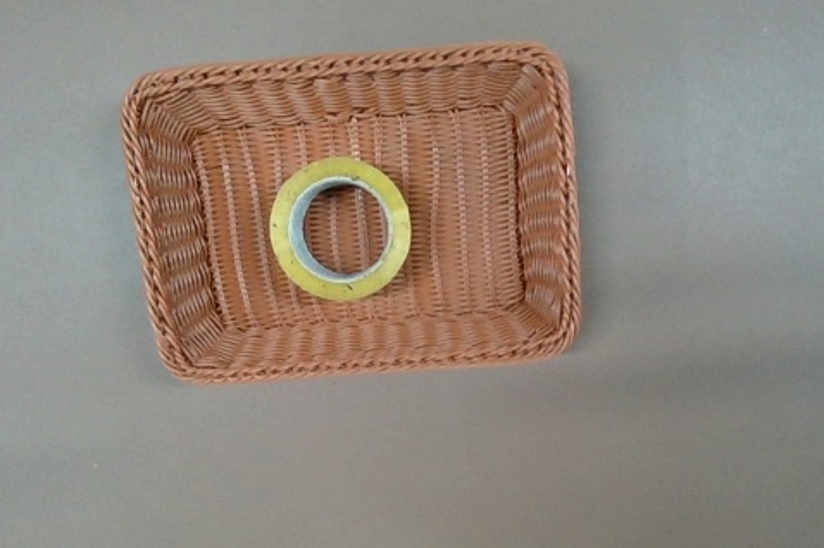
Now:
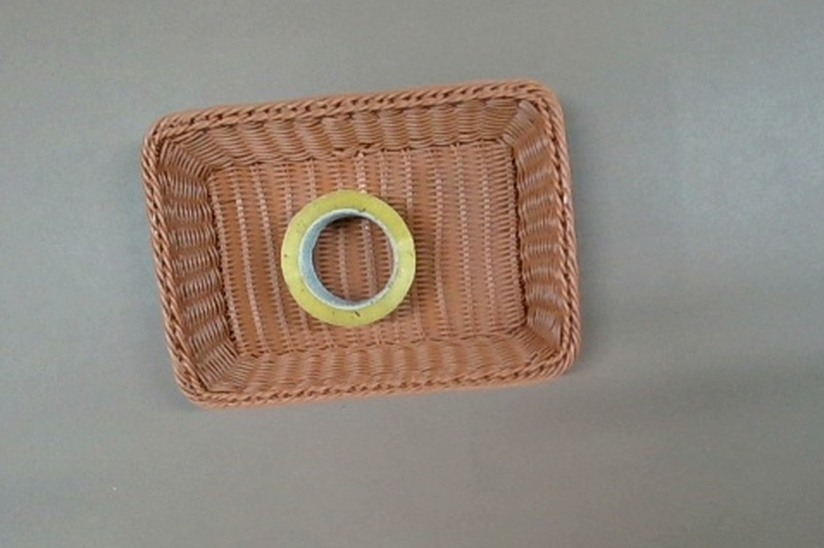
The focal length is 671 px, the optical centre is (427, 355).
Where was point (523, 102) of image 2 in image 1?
[526, 66]
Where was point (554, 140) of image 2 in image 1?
[558, 107]
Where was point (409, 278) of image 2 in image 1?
[404, 250]
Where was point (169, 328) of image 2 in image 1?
[152, 299]
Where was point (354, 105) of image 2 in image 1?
[348, 66]
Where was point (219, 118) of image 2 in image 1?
[205, 77]
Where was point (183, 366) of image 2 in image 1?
[166, 339]
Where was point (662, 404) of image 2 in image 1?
[662, 384]
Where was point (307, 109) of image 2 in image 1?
[298, 69]
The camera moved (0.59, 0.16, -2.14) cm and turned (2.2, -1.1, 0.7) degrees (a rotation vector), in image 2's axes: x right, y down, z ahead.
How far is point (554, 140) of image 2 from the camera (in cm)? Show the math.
Match in image 1: (558, 107)
Lens distortion: small
Corrected for the turn = (558, 107) rotated by (-2.2, 1.1, -0.7) degrees = (567, 133)
Parallax in x = 567 − 554 = 13 px
Pixels from centre = 567 − 427 = 140 px
Depth = (focal length × move right − pixels from centre × move ahead) ÷ parallax = (671 × 0.59 − 140 × (-2.14)) ÷ 13 = (395.89 − (-299.6)) ÷ 13 = 695.49 ÷ 13 = 53.5 cm
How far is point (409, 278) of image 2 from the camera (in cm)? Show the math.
Match in image 1: (404, 250)
Lens distortion: small
Corrected for the turn = (404, 250) rotated by (-2.2, 1.1, -0.7) degrees = (416, 277)
Parallax in x = 416 − 409 = 7 px, too small to triangulate
Depth ≈ 55.5 cm
